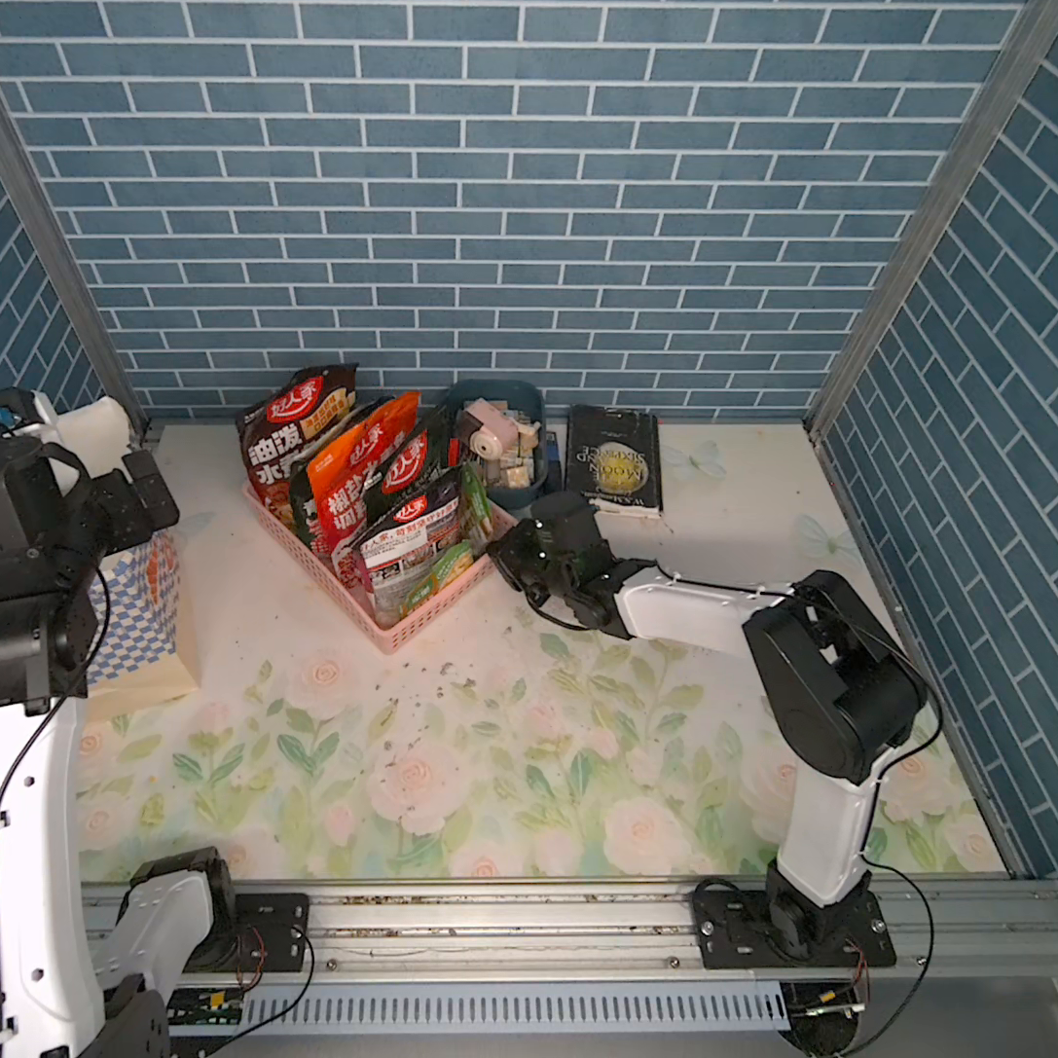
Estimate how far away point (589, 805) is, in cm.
84.1
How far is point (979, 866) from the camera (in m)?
0.807
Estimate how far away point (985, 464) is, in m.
0.897
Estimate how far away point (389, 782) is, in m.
0.857
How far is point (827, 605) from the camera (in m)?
0.541
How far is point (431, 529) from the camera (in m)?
0.892
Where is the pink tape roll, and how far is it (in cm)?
(496, 435), 111.3 cm
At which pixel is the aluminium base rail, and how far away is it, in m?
(955, 967), 1.133 m
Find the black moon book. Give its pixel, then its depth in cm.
(612, 454), 117.1 cm
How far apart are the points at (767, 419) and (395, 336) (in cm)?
67.6
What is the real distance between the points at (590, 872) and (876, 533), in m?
0.712
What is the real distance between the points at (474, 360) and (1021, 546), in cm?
76.8
